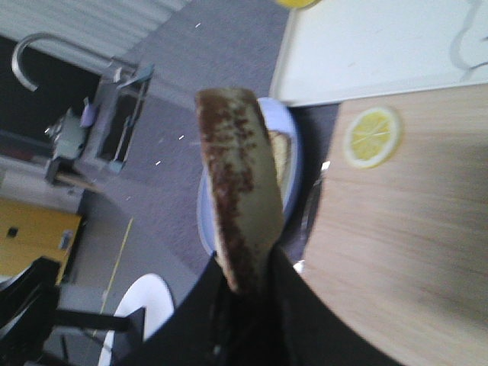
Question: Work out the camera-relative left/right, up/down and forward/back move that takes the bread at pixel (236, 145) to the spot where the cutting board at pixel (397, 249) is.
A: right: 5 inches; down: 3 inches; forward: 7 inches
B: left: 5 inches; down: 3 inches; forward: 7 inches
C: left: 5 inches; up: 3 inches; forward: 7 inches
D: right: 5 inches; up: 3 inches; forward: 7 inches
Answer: A

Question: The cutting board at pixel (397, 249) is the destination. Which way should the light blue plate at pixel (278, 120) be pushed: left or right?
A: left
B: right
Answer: B

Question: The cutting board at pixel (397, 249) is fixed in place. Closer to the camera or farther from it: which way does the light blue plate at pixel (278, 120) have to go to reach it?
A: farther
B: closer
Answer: B

